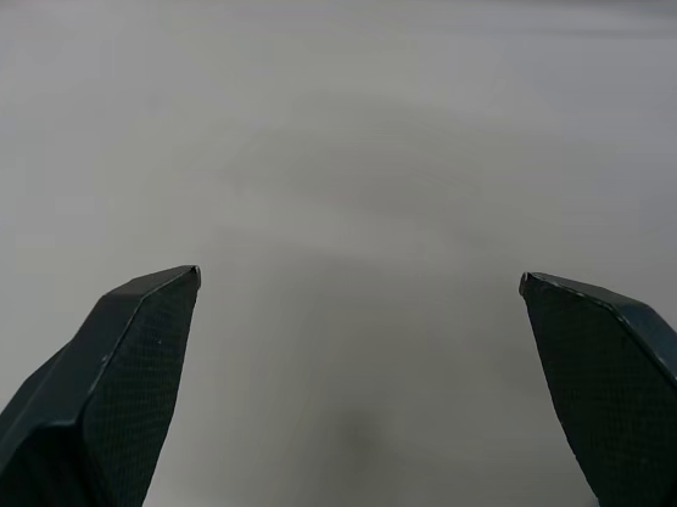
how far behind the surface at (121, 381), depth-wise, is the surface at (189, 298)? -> 3.2 cm.
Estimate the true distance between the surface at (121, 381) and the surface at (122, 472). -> 1.3 cm.
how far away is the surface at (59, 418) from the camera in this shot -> 5.4 cm.
